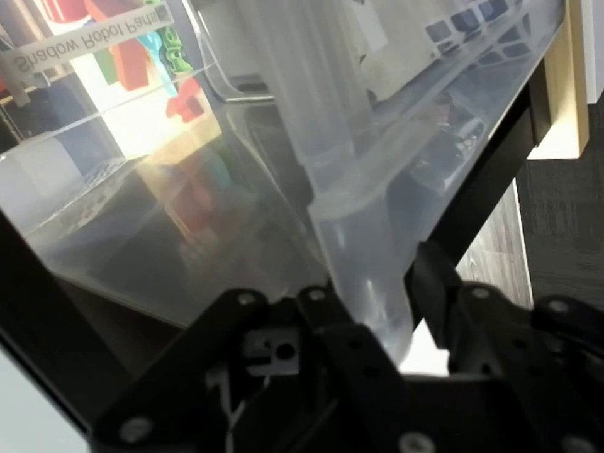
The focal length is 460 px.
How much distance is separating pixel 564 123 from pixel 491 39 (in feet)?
0.49

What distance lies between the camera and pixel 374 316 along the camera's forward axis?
0.509ft

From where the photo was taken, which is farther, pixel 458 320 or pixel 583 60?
pixel 583 60

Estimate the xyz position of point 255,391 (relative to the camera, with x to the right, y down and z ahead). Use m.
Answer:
(-0.012, 0.043, 0.119)

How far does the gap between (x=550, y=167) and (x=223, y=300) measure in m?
1.45

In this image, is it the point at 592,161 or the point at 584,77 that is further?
the point at 592,161

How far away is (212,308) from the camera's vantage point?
0.12 metres

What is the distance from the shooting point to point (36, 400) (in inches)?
4.86

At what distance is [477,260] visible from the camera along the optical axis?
1.73 m

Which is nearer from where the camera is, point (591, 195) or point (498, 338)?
point (498, 338)

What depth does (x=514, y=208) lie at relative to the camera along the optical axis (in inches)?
59.23

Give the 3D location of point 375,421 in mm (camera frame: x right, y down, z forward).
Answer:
(12, 31, 74)

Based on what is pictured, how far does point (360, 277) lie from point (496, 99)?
6.50 inches

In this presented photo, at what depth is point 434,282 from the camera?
0.518 ft

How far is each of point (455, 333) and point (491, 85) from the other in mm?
180

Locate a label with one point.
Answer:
[92, 38]

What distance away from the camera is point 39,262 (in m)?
0.12

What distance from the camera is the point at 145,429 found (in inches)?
3.14
